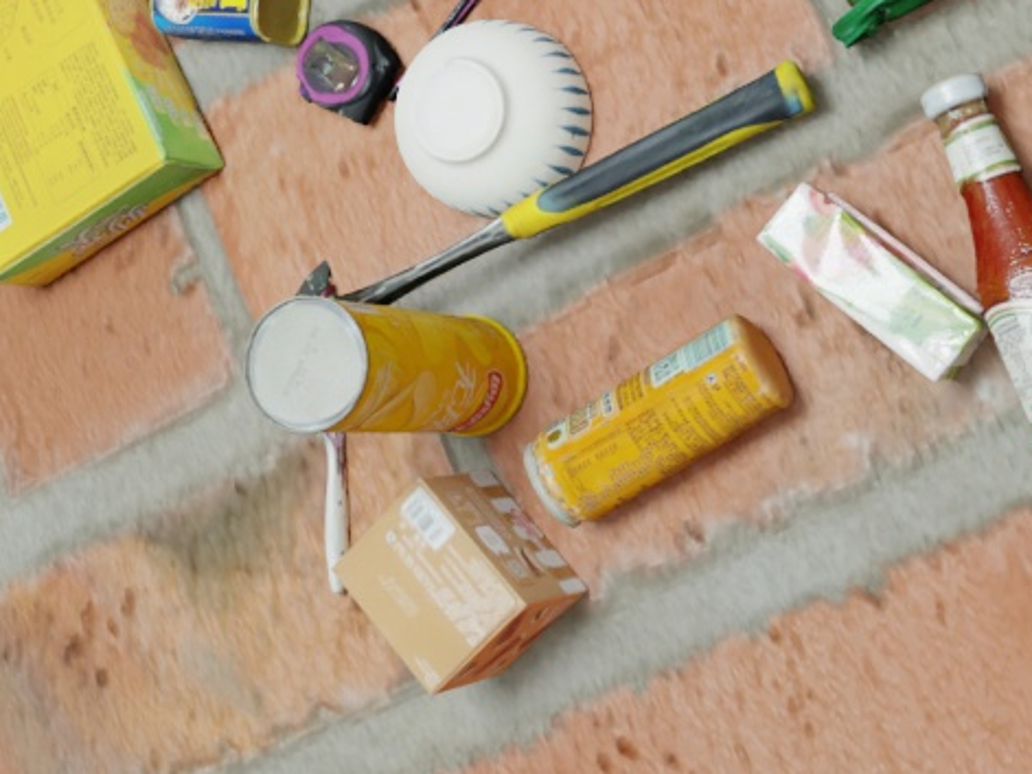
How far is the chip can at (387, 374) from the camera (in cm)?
108.5
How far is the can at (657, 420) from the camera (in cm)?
110.7
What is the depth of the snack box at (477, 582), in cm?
112.6
